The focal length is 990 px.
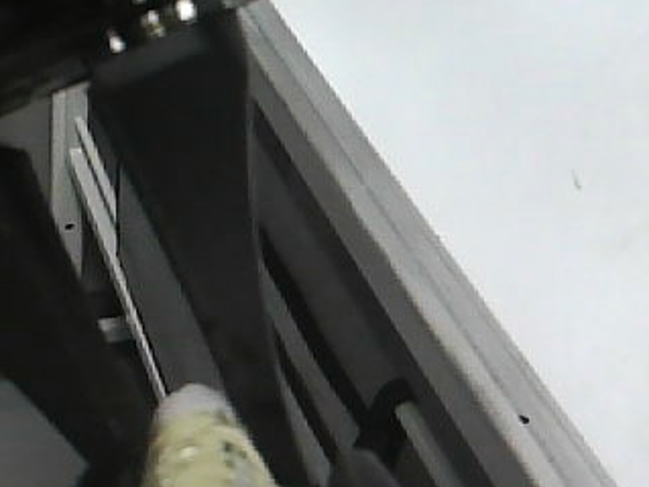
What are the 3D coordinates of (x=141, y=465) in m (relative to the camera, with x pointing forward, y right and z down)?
(0.111, -0.021, 0.025)

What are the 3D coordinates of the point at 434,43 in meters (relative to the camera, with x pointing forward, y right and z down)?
(0.376, 0.040, -0.074)

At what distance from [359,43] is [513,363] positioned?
6.01 inches

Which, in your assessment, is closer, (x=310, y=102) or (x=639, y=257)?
(x=639, y=257)

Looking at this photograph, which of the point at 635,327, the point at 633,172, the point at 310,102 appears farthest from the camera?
the point at 310,102

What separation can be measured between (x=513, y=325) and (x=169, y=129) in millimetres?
195

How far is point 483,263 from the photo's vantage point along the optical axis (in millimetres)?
324

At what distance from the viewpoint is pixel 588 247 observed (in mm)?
308

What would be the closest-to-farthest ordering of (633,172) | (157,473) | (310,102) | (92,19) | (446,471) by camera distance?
(157,473)
(92,19)
(633,172)
(310,102)
(446,471)

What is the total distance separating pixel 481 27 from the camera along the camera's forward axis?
36.8 cm

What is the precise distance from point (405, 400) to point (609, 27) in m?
0.184

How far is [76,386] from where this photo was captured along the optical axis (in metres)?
0.139

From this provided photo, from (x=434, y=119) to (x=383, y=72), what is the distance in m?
0.034

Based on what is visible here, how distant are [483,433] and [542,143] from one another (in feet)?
0.315

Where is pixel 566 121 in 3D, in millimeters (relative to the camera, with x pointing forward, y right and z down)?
(332, 77, -39)

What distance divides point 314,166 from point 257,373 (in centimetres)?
24.3

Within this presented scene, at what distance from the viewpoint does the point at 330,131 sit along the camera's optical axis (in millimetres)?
373

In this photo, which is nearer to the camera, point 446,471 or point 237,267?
point 237,267

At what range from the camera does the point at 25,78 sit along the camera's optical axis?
13.3 cm

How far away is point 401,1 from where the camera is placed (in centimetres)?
39.4

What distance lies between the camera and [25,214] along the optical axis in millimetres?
135

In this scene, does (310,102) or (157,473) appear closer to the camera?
(157,473)

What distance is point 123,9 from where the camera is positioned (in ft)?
0.429
